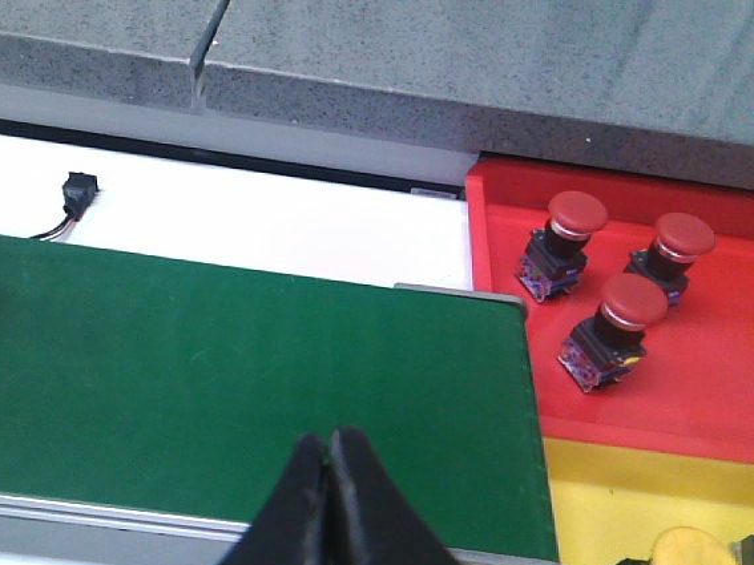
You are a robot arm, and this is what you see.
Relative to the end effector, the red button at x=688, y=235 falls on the right.
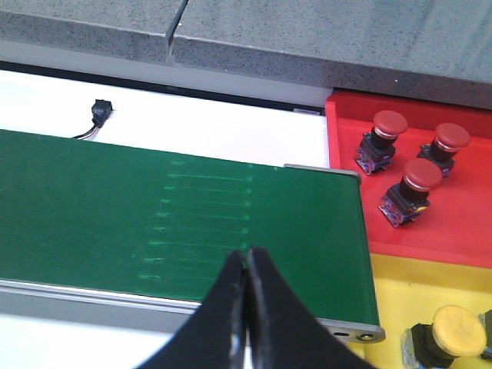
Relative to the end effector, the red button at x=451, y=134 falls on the right.
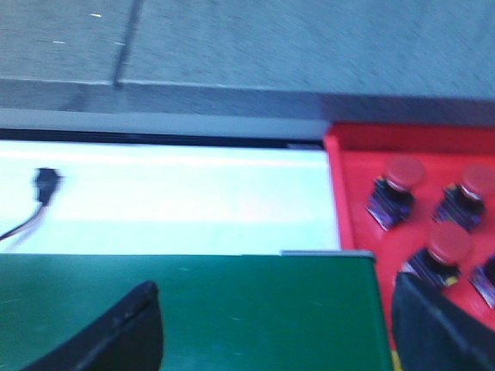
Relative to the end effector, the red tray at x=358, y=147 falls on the right.
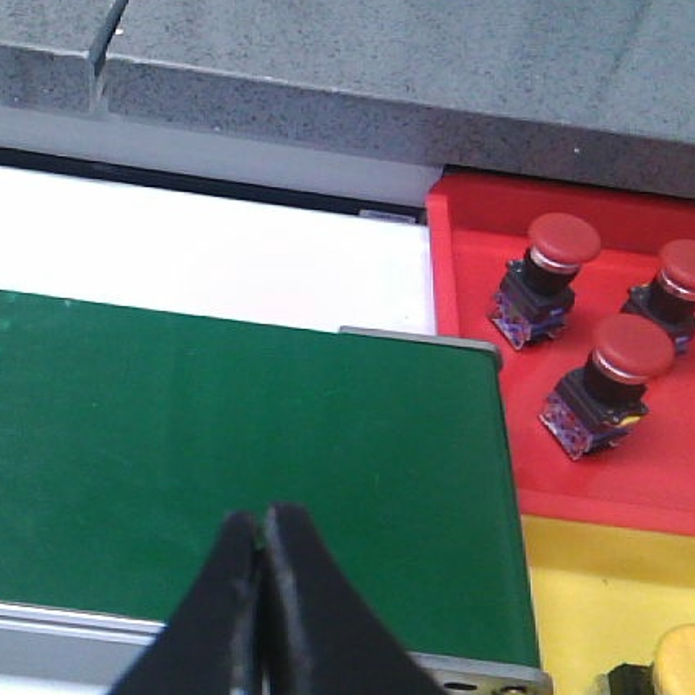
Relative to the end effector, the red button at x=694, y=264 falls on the right.
